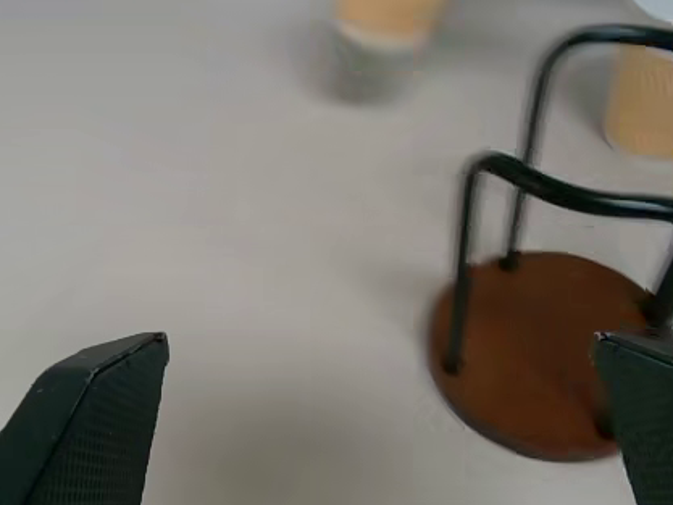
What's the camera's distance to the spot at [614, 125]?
36.2 cm

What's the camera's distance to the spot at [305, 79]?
43.3 cm

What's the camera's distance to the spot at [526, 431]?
24.3 cm

